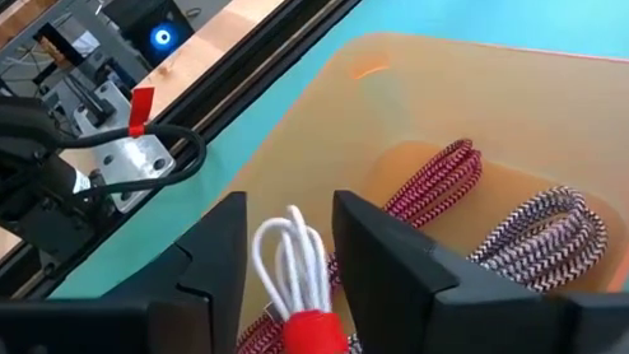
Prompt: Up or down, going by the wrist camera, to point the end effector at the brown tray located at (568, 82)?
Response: up

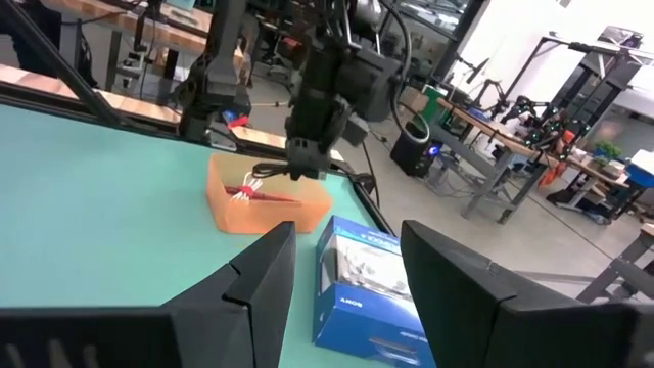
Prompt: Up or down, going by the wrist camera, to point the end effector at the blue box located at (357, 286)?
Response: down

